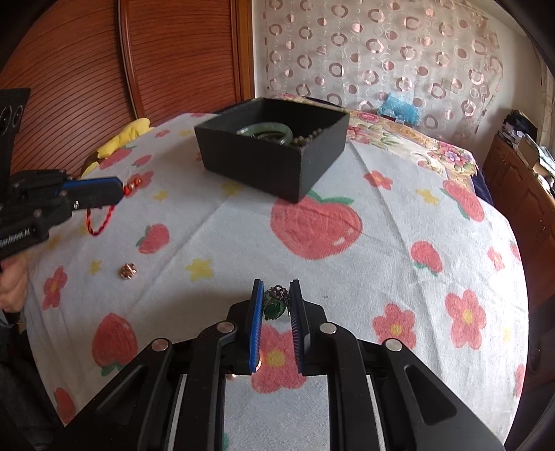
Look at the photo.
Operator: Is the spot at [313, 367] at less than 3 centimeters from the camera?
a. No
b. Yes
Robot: a.
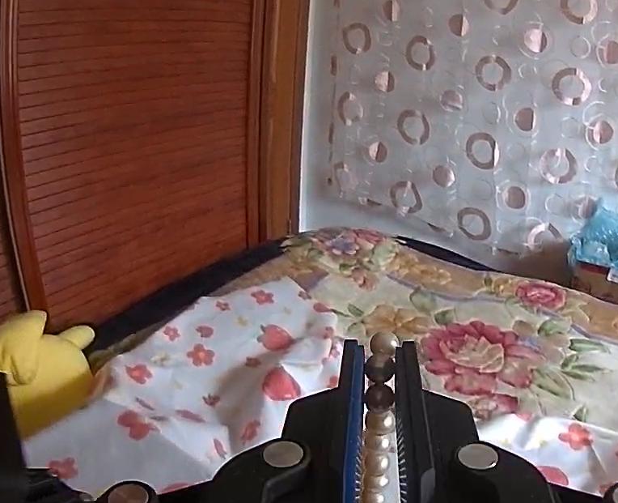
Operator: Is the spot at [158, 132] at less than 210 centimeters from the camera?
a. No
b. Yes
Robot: b.
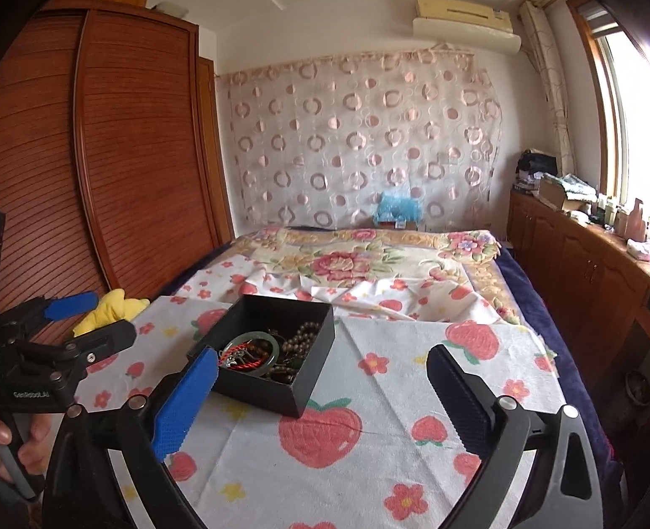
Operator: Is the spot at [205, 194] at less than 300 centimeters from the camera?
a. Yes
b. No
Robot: a.
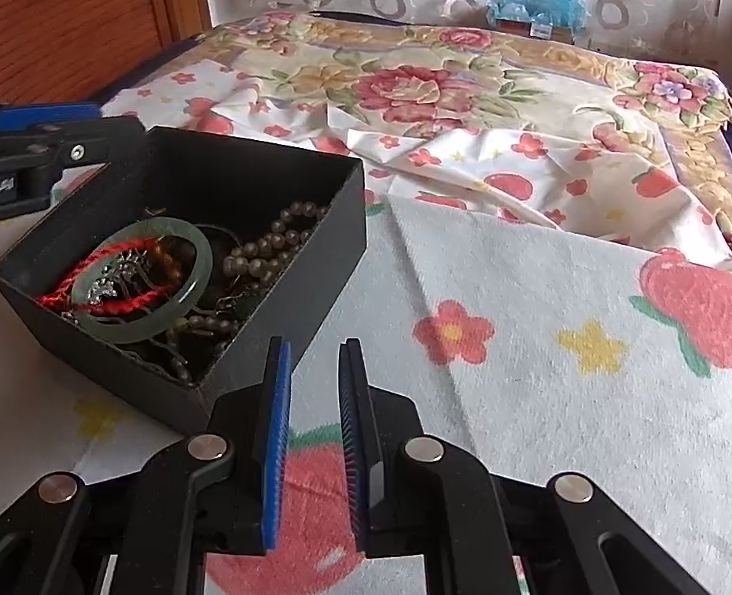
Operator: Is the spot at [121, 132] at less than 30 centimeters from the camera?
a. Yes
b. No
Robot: a.
